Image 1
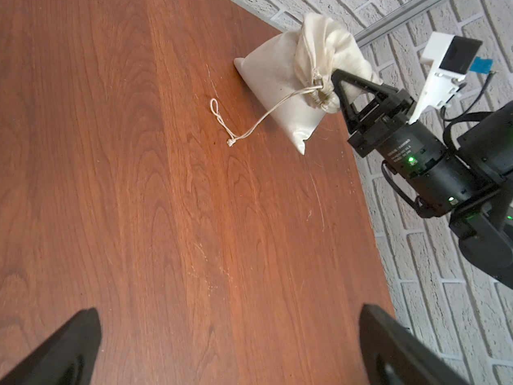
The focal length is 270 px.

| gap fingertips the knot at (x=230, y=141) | 33.3 cm |
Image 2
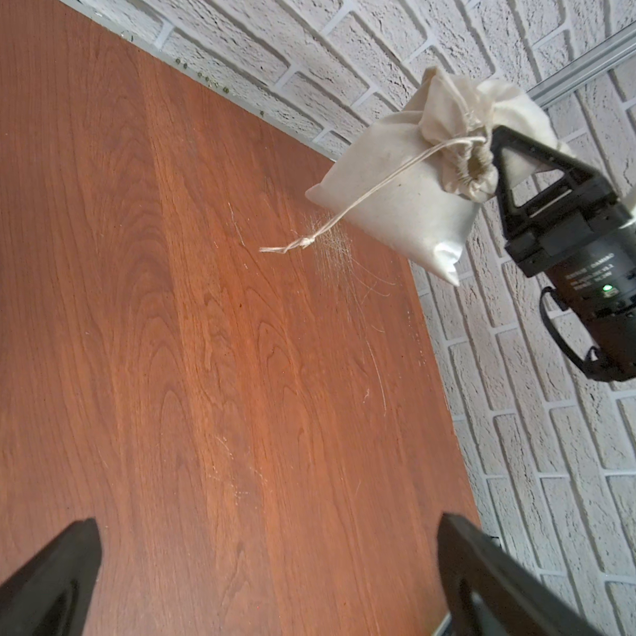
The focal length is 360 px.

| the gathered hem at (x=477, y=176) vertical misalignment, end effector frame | up by 6.1 cm |
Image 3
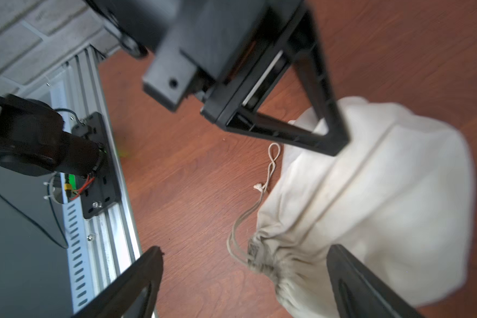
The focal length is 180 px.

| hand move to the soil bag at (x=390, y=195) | right by 9.3 cm, up by 1.1 cm, forward by 3.3 cm |
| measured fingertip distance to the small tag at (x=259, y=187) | 17.6 cm |
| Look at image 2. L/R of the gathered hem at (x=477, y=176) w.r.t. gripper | right |
